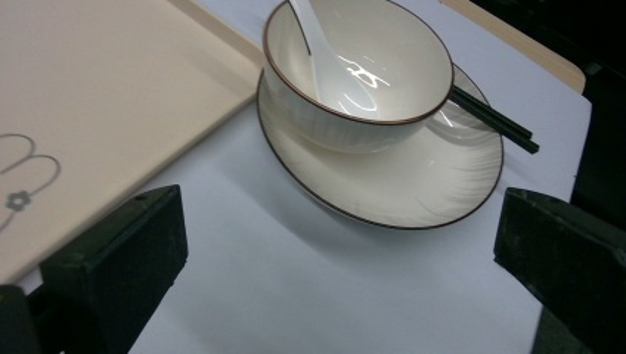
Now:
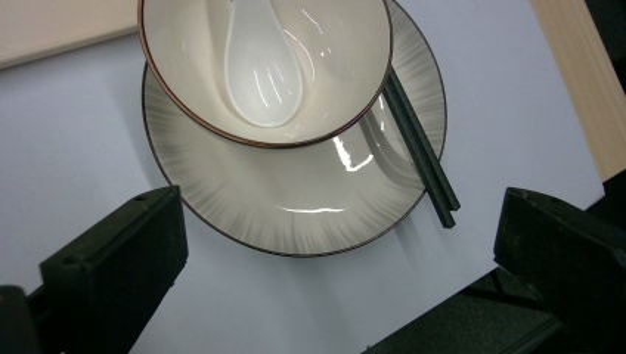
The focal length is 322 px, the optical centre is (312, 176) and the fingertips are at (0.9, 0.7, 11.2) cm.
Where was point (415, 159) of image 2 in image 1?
[484, 119]
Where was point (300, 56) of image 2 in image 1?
[370, 91]
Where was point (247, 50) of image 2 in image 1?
[328, 84]
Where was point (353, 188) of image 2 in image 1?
[443, 165]
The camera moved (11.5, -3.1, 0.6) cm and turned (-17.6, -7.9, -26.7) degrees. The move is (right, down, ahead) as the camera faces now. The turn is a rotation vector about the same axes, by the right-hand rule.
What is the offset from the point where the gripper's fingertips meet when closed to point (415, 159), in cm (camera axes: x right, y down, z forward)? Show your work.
In image 1: (484, 119)
Lens distortion: small
With the camera's turn undone = (484, 119) rotated by (17.6, 7.9, 26.7) degrees = (593, 115)
Disparity in x = 593 - 415 = 178 px
Pixels from centre = 593 - 312 = 281 px
Depth = (focal length * move right - pixels from centre * move ahead) / disparity = (322 * 11.5 - 281 * 0.6) / 178 = (3703 - 168.6) / 178 = 3534.4 / 178 = 19.9 cm
Right of the camera = (x - centre x) * depth / focal length = (415 - 312) * 19.9 / 322 = 6.4 cm
Down from the camera = (y - centre y) * depth / focal length = (159 - 176) * 19.9 / 322 = -1.1 cm
From the fingertips = (right, down, depth) - fingertips = (6.4, -1.1, 19.9) - (0.9, 0.7, 11.2) = (5.5, -1.8, 8.7) cm
Between the fingers? no
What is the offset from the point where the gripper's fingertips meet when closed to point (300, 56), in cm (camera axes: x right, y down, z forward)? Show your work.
In image 1: (370, 91)
Lens distortion: small
With the camera's turn undone = (370, 91) rotated by (17.6, 7.9, 26.7) degrees = (490, 24)
Disparity in x = 490 - 300 = 190 px
Pixels from centre = 490 - 312 = 178 px
Depth = (focal length * move right - pixels from centre * move ahead) / disparity = (322 * 11.5 - 178 * 0.6) / 190 = (3703 - 106.8) / 190 = 3596.2 / 190 = 18.9 cm
Right of the camera = (x - centre x) * depth / focal length = (300 - 312) * 18.9 / 322 = -0.7 cm
Down from the camera = (y - centre y) * depth / focal length = (56 - 176) * 18.9 / 322 = -7.0 cm
From the fingertips = (right, down, depth) - fingertips = (-0.7, -7.0, 18.9) - (0.9, 0.7, 11.2) = (-1.6, -7.7, 7.7) cm
Between the fingers? no
